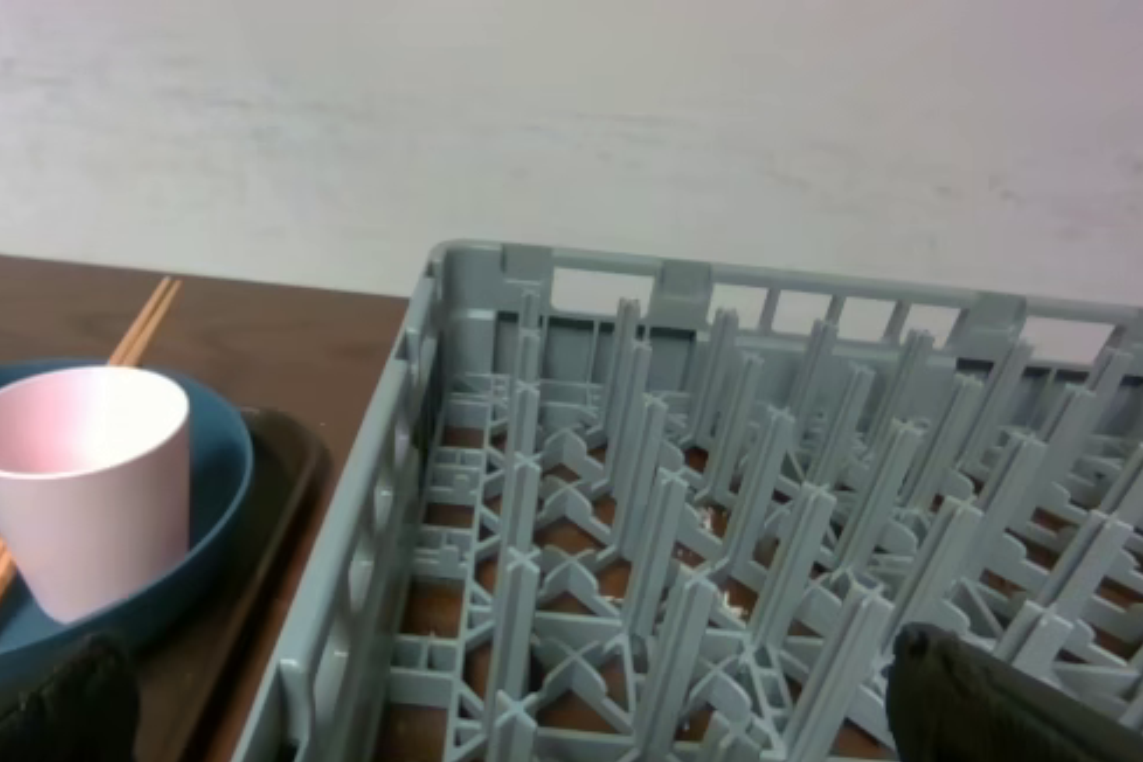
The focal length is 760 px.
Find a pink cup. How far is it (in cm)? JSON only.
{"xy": [73, 442], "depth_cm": 30.4}
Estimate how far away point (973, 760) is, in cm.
7.3
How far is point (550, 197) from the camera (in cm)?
55.4
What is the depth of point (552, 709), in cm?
28.1
